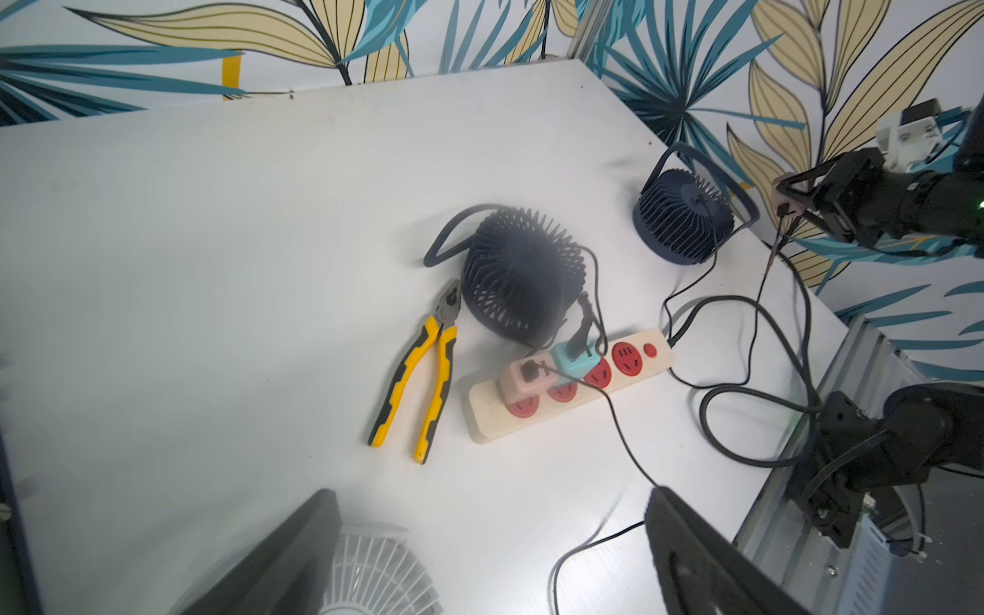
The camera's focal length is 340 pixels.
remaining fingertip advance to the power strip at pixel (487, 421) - 16.4 centimeters
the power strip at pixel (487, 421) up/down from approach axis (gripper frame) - down 13.2 centimeters
